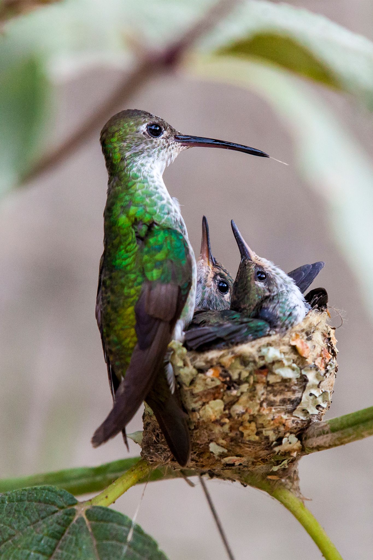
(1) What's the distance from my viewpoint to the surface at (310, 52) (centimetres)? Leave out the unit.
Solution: 17.4
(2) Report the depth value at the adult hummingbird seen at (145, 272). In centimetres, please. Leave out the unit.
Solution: 17.6
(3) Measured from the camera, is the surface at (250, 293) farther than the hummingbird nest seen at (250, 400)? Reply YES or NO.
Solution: YES
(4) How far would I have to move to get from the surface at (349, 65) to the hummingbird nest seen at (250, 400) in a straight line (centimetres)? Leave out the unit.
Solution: 7.2
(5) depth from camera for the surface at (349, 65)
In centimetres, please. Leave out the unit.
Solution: 17.4
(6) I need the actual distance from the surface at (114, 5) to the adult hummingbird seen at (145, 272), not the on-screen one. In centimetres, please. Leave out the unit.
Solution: 6.7
